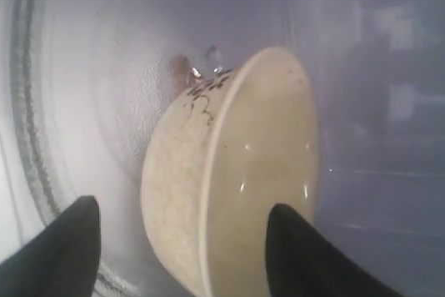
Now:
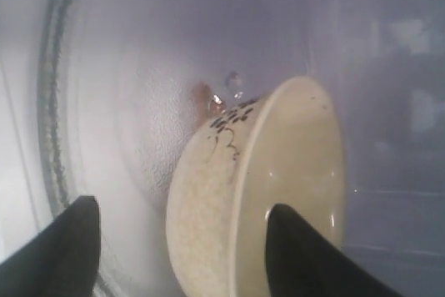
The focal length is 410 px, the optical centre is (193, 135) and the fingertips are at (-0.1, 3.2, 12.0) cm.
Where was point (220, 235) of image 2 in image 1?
[192, 197]
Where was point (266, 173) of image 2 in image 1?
[242, 146]
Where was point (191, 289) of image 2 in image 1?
[163, 251]
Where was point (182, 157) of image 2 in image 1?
[158, 124]
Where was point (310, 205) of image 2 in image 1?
[284, 177]
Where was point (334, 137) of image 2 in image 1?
[309, 112]
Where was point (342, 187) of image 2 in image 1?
[316, 160]
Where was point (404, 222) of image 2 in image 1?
[378, 200]
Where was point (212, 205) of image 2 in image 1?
[185, 169]
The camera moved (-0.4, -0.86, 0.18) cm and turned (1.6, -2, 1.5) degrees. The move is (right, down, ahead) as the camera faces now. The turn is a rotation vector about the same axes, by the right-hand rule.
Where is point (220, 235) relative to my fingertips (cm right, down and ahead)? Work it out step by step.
In image 1: (192, 197)
Lens distortion: small
With the camera's turn undone = (192, 197) rotated by (-1.6, 2, -1.5) degrees = (208, 209)
Disparity in y = 209 − 235 = -26 px
Pixels from centre = 209 − 135 = 74 px
Depth = (focal length × move down − pixels from centre × move ahead) / disparity = (410 × (-0.86) − 74 × 0.18) / (-26) = (-352.6 − 13.32) / (-26) = -365.92 / (-26) = 14.1 cm
Right of the camera = (x − centre x) × depth / focal length = (220 − 193) × 14.1 / 410 = 0.9 cm
Down from the camera = (y − centre y) × depth / focal length = (235 − 135) × 14.1 / 410 = 3.4 cm
Offset = (right, down, depth) − fingertips = (0.9, 3.4, 14.1) − (-0.1, 3.2, 12.0) = (1.0, 0.2, 2.1) cm
Between the fingers? no
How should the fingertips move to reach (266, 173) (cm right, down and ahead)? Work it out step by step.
In image 1: (242, 146)
Lens distortion: small
With the camera's turn undone = (242, 146) rotated by (-1.6, 2, -1.5) degrees = (257, 156)
Disparity in y = 156 − 173 = -17 px
Pixels from centre = 156 − 135 = 21 px
Depth = (focal length × move down − pixels from centre × move ahead) / disparity = (410 × (-0.86) − 21 × 0.18) / (-17) = (-352.6 − 3.78) / (-17) = -356.38 / (-17) = 21.0 cm
Right of the camera = (x − centre x) × depth / focal length = (266 − 193) × 21.0 / 410 = 3.7 cm
Down from the camera = (y − centre y) × depth / focal length = (173 − 135) × 21.0 / 410 = 1.9 cm
Offset = (right, down, depth) − fingertips = (3.7, 1.9, 21.0) − (-0.1, 3.2, 12.0) = (3.8, -1.3, 9.0) cm
Between the fingers? no
